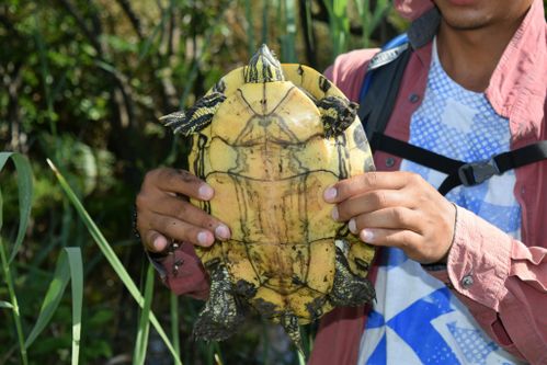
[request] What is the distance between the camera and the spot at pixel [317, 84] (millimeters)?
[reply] The spot at pixel [317, 84] sits about 1522 mm away.
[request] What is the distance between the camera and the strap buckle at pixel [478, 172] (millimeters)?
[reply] The strap buckle at pixel [478, 172] sits about 1576 mm away.
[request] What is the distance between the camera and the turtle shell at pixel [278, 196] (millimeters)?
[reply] The turtle shell at pixel [278, 196] sits about 1473 mm away.
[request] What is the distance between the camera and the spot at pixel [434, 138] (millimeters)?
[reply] The spot at pixel [434, 138] sits about 1660 mm away.
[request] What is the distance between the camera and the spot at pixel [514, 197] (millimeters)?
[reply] The spot at pixel [514, 197] sits about 1590 mm away.
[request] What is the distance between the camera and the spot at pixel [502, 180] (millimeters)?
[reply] The spot at pixel [502, 180] sits about 1604 mm away.
